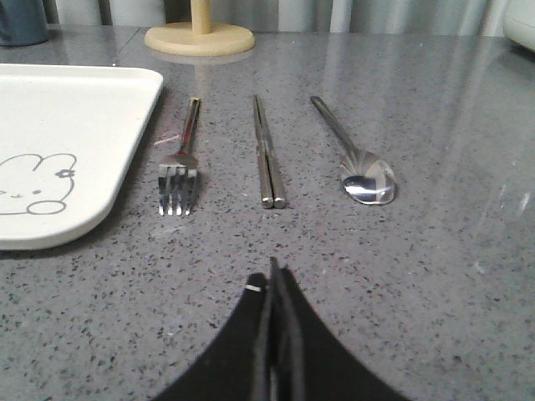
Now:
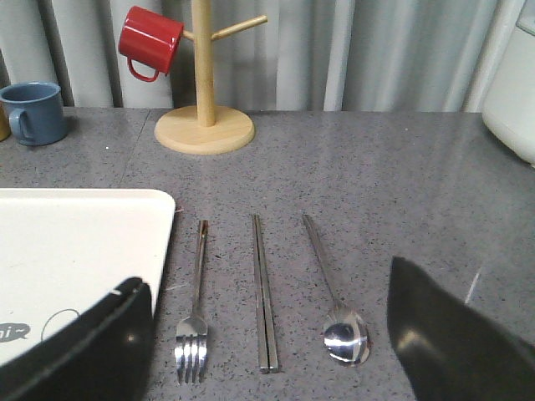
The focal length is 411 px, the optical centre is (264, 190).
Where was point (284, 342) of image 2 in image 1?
[292, 186]
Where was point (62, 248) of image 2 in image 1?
[29, 111]
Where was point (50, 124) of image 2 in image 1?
[28, 22]
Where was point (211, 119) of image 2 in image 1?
[207, 27]
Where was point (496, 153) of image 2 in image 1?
[521, 61]
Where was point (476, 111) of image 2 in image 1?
[494, 35]
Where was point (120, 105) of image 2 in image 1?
[109, 23]
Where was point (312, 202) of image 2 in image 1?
[320, 89]
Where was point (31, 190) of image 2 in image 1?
[0, 67]
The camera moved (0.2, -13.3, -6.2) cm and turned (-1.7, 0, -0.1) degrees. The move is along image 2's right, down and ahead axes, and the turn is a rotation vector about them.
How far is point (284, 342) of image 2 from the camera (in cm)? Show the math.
Match in image 1: (292, 186)
Lens distortion: small
With the camera's turn undone = (292, 186) rotated by (1.7, 0, 0.1) degrees = (292, 174)
Shift in y = 174 - 342 = -168 px
Pixels from centre = 174 - 190 = -16 px
Depth = (focal length * move down - pixels from centre * move ahead) / shift = (411 * (-13.3) - (-16) * (-6.2)) / (-168) = (-5466.3 - 99.2) / (-168) = -5565.5 / (-168) = 33.1 cm
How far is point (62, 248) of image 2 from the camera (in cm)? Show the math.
Match in image 1: (29, 111)
Lens distortion: small
With the camera's turn undone = (29, 111) rotated by (1.7, 0, 0.1) degrees = (28, 98)
Shift in y = 98 - 248 = -150 px
Pixels from centre = 98 - 190 = -92 px
Depth = (focal length * move down - pixels from centre * move ahead) / shift = (411 * (-13.3) - (-92) * (-6.2)) / (-150) = (-5466.3 - 570.4) / (-150) = -6036.7 / (-150) = 40.2 cm
